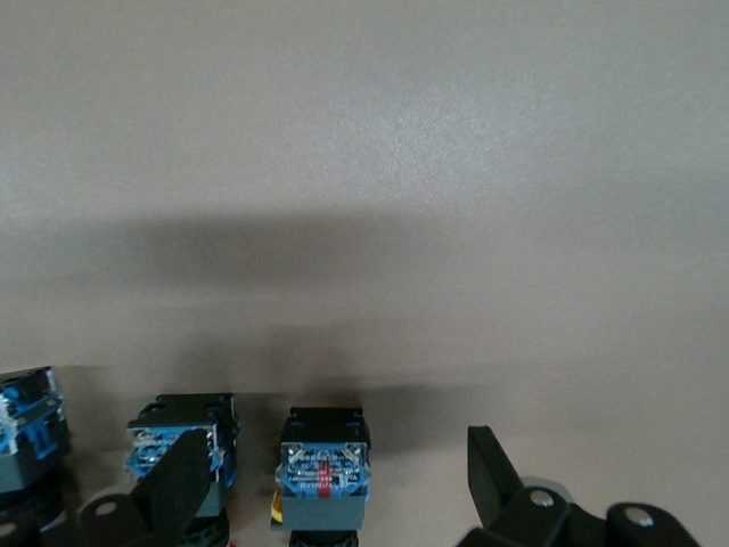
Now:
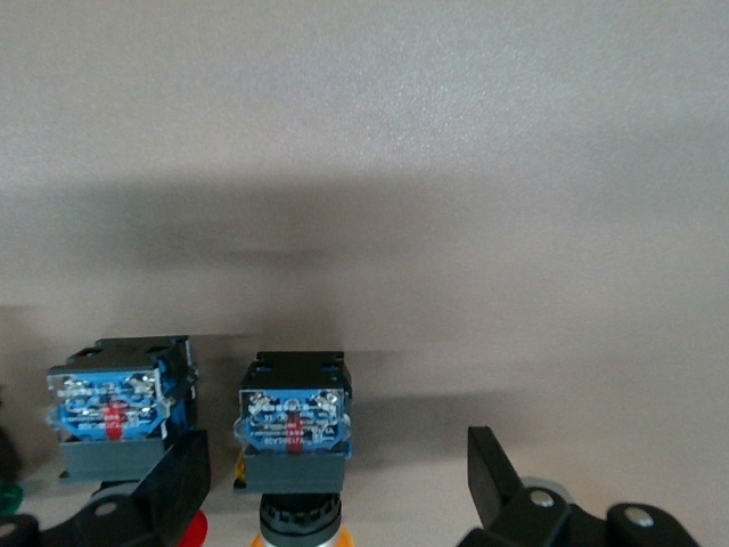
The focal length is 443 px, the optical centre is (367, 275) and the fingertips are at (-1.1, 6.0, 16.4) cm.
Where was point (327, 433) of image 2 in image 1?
[351, 479]
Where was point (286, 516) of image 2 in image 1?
out of view
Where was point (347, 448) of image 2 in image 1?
[366, 491]
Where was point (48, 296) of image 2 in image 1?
[118, 358]
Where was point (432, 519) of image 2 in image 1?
out of view
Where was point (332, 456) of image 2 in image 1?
[354, 498]
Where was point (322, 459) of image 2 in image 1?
[346, 501]
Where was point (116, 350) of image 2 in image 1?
[177, 406]
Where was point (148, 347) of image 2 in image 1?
[203, 403]
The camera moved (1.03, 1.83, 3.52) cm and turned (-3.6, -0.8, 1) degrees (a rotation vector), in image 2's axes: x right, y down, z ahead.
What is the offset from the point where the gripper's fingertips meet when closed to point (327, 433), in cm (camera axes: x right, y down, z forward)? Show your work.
In image 1: (351, 479)
Lens distortion: small
Corrected for the turn = (351, 479) rotated by (3.6, 0.8, -1) degrees = (361, 446)
Parallax in x = 361 - 327 = 34 px
Pixels from centre = 361 - 367 = -6 px
Depth = (focal length · move right - pixels from centre · move ahead) / parallax = (443 · 1.03 - (-6) · 3.52) / 34 = (456.29 - (-21.12)) / 34 = 477.41 / 34 = 14.0 cm
Right of the camera = (x - centre x) · depth / focal length = (327 - 367) · 14.0 / 443 = -1.3 cm
Down from the camera = (y - centre y) · depth / focal length = (433 - 275) · 14.0 / 443 = 5.0 cm
From the fingertips = (right, down, depth) - fingertips = (-1.3, 5.0, 14.0) - (-1.1, 6.0, 16.4) = (-0.2, -1.0, -2.4) cm
Between the fingers? maybe
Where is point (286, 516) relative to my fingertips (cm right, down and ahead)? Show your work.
In image 1: out of view, so can't triangulate
Estimated depth ≈ 14.9 cm
Right of the camera = (x - centre x) · depth / focal length = (286 - 367) · 14.9 / 443 = -2.7 cm
Down from the camera = (y - centre y) · depth / focal length = (516 - 275) · 14.9 / 443 = 8.1 cm
From the fingertips = (right, down, depth) - fingertips = (-2.7, 8.1, 14.9) - (-1.1, 6.0, 16.4) = (-1.6, 2.1, -1.5) cm
Between the fingers? no
